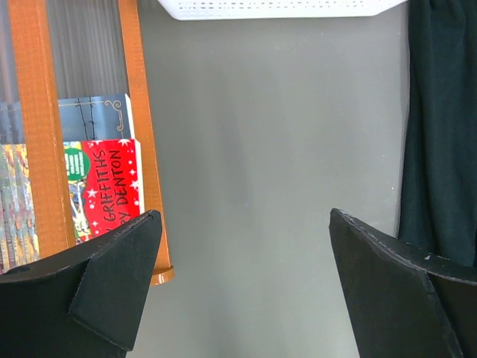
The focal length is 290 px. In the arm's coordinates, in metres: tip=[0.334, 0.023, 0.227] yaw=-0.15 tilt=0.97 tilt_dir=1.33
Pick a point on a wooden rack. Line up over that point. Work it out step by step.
Wooden rack: pixel (28, 16)
Going straight down, the gripper lands at: (224, 210)
Error right in the picture ≈ -0.135 m
Error up in the picture ≈ 0.126 m
Picture right, in the arm's axes = (cos(yaw), sin(yaw)) = (cos(-0.15), sin(-0.15)) = (0.989, -0.149)
Picture up, in the arm's axes = (-sin(yaw), cos(yaw)) = (0.149, 0.989)
Move = error right · picture right + error up · picture up = -0.135 · (0.989, -0.149) + 0.126 · (0.149, 0.989) = (-0.115, 0.145) m
New position = tip + move = (0.334, 0.023) + (-0.115, 0.145) = (0.219, 0.168) m
Length of the move = √((-0.115)² + 0.145²) = 0.185 m
Lined up before moving (within 0.02 m)? 0.185 ≥ 0.02, so no
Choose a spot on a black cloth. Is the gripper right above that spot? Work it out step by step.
Black cloth: pixel (437, 221)
Going straight down, the gripper lands at: (224, 210)
Error right in the picture ≈ 0.273 m
Error up in the picture ≈ -0.015 m
Picture right, in the arm's axes = (cos(yaw), sin(yaw)) = (cos(-0.15), sin(-0.15)) = (0.989, -0.149)
Picture up, in the arm's axes = (-sin(yaw), cos(yaw)) = (0.149, 0.989)
Move = error right · picture right + error up · picture up = 0.273 · (0.989, -0.149) + (-0.015) · (0.149, 0.989) = (0.268, -0.056) m
New position = tip + move = (0.334, 0.023) + (0.268, -0.056) = (0.602, -0.033) m
Length of the move = √(0.268² + (-0.056)²) = 0.274 m
Lined up (within 0.02 m)? 0.274 ≥ 0.02, so no
